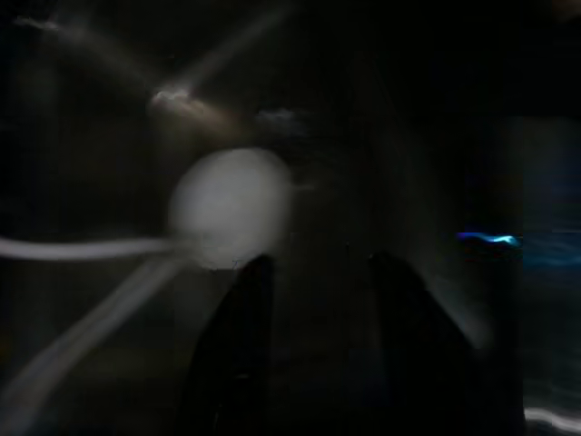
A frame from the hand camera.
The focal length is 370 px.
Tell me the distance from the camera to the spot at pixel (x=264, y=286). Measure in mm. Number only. 92
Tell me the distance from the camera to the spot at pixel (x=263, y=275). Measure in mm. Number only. 96
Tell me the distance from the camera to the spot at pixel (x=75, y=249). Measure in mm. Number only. 260
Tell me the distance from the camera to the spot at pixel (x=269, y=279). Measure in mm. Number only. 98
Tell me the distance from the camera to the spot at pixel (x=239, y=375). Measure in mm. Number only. 66
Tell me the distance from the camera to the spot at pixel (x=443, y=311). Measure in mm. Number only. 77
